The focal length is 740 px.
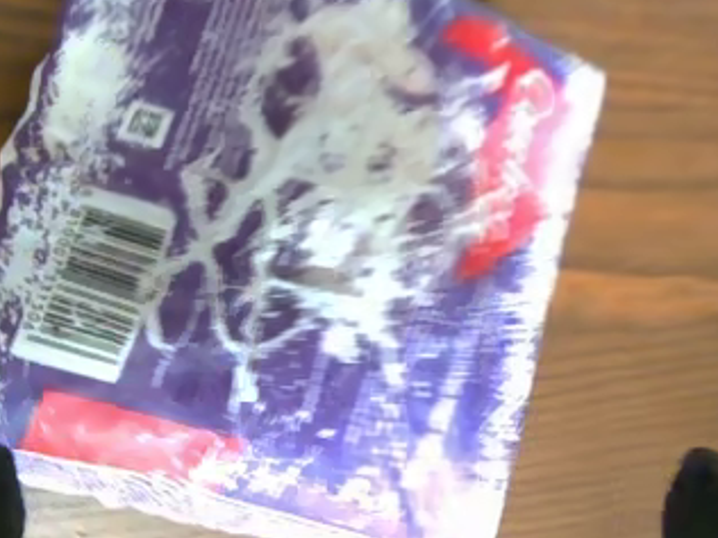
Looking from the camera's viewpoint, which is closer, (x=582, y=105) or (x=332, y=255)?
(x=332, y=255)

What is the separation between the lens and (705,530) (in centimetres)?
8.8

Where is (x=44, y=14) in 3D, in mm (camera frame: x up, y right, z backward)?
(63, -78, -176)

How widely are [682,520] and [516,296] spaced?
0.072 m

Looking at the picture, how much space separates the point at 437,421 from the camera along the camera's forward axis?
0.155 m

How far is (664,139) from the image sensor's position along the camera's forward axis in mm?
253

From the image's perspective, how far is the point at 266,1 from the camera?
0.461ft

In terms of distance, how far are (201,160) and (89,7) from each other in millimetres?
35

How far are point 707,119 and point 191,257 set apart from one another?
0.207m

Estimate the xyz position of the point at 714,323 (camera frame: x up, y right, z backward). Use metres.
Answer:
(-0.019, 0.124, -0.262)

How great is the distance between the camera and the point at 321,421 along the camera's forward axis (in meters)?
0.146

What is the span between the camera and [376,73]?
0.148 metres

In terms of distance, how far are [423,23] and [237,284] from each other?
68 mm

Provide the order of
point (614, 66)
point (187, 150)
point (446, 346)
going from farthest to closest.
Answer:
point (614, 66) → point (446, 346) → point (187, 150)

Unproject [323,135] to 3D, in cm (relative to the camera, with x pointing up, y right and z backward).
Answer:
(2.6, -0.7, -14.3)

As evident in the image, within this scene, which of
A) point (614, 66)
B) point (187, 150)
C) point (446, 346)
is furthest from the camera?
point (614, 66)

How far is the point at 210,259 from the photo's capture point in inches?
5.25

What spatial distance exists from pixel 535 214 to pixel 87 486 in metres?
0.106

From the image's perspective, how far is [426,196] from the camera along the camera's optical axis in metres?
0.153

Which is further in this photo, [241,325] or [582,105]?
[582,105]

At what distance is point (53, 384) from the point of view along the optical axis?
126mm

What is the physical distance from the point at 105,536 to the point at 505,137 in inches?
5.38

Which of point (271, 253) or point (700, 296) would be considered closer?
point (271, 253)
